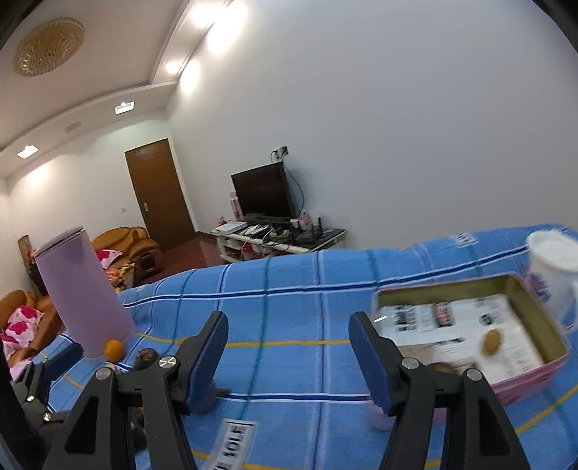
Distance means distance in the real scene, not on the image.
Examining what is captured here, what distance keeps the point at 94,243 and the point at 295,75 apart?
11.941 feet

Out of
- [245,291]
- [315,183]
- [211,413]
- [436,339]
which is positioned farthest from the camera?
[315,183]

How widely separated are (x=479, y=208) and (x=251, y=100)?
6.193 ft

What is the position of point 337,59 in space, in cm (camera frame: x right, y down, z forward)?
(28.7, -106.4, 110.9)

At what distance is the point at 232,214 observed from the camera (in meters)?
2.89

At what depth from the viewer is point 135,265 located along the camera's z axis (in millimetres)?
2661

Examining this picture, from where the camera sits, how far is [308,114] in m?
1.46

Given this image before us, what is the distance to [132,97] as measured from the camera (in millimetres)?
2690

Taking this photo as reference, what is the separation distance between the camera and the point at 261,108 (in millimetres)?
1772

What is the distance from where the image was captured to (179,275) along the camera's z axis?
40.0 centimetres

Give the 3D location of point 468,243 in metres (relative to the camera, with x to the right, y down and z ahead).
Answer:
(0.258, 0.006, 0.267)

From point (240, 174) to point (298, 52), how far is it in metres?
1.20

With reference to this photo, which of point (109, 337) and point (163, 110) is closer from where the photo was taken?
point (109, 337)

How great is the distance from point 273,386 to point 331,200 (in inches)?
58.56

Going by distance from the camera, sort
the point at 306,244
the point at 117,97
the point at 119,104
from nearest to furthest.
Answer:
1. the point at 306,244
2. the point at 117,97
3. the point at 119,104

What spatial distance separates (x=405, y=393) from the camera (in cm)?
5.7

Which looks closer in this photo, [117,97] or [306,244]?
[306,244]

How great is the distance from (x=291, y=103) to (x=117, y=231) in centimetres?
336.8

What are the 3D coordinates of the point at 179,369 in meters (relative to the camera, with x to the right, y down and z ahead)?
(-0.039, 0.047, 0.067)

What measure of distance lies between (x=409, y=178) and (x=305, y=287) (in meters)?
1.09

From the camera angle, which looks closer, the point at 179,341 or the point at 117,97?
the point at 179,341

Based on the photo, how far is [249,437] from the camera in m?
0.15

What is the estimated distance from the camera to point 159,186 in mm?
3850
